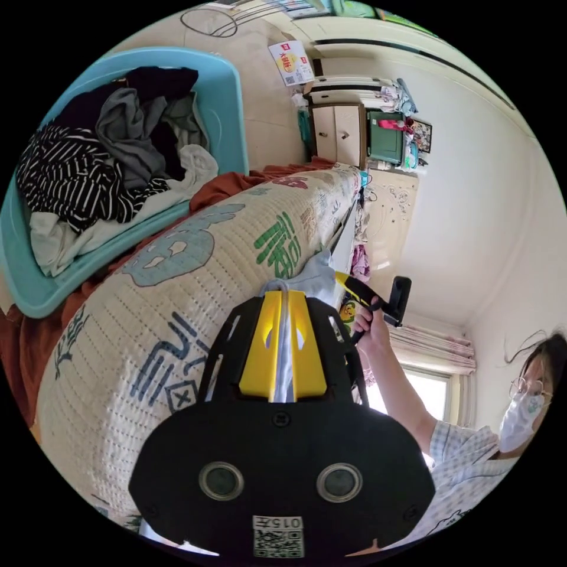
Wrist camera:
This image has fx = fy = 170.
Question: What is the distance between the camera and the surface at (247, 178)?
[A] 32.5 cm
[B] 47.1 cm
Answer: A

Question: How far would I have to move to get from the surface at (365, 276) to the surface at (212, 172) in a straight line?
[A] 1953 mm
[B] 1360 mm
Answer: A

